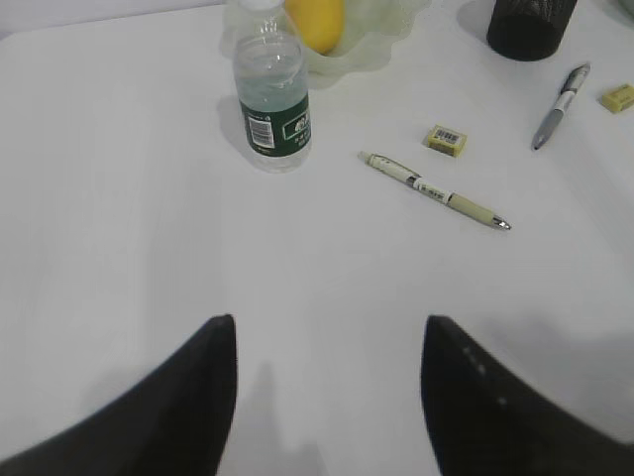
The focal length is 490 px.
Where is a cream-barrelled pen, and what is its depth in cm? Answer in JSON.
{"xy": [379, 163], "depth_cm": 44.9}
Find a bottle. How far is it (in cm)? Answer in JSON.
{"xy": [269, 63], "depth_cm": 36.6}
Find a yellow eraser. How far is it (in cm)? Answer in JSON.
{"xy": [443, 139], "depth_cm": 45.6}
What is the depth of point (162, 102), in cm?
51.8
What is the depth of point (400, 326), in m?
0.362
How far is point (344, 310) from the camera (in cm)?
37.1
